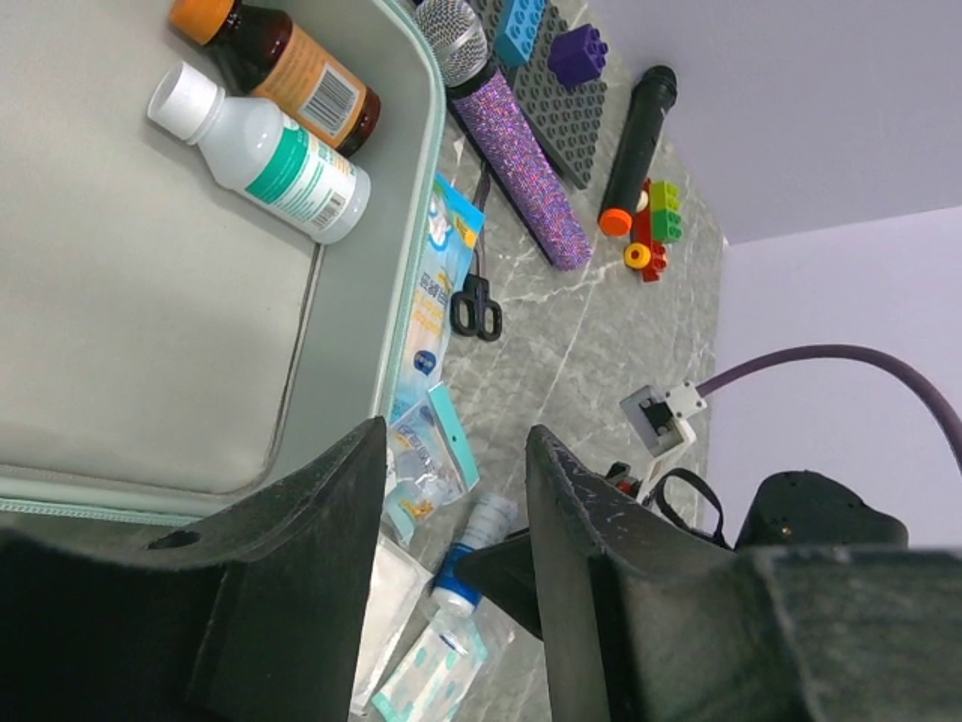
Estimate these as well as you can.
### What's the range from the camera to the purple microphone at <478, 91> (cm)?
Approx. 41.4 cm

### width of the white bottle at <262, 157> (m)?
Approx. 0.043 m

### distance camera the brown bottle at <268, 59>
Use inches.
Approx. 10.7 in

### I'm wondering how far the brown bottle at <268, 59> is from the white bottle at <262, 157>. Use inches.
Approx. 1.9 in

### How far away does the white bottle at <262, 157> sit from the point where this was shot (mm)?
Approx. 266 mm

